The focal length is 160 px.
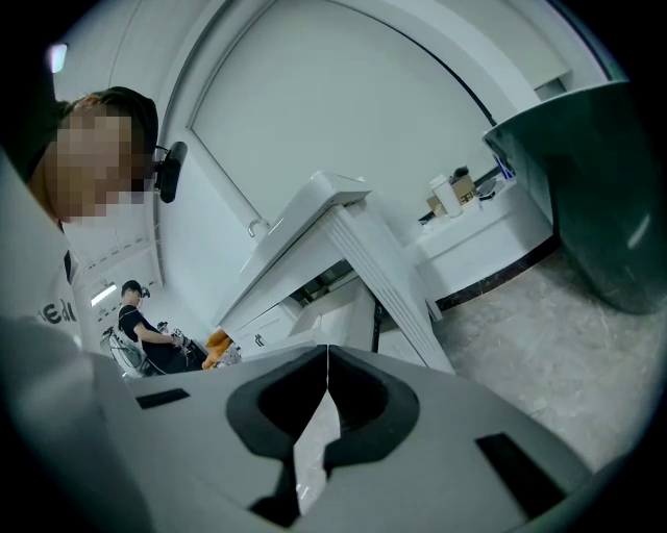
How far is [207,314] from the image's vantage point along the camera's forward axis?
2.221 m

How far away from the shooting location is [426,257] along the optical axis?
670 mm

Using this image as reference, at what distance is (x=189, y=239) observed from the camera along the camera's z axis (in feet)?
4.544

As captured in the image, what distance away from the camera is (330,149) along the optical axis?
0.752 meters

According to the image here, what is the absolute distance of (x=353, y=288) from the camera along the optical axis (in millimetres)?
409

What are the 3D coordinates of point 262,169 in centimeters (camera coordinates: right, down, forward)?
(-48.0, -68.5, 93.2)

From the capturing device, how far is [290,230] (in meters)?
0.277

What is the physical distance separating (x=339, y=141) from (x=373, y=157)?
8.26 inches

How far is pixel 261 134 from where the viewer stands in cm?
81.0

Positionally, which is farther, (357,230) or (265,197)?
(265,197)

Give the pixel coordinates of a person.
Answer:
(141, 323)

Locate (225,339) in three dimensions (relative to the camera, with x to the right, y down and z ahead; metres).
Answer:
(-1.378, 0.932, 1.722)

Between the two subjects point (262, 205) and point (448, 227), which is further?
point (262, 205)

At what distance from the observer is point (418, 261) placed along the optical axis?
69.5 centimetres

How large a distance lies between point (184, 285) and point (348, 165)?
3054mm

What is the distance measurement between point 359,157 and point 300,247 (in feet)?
2.317

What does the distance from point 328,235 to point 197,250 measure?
1.820 m

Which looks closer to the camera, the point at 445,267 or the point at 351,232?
the point at 351,232
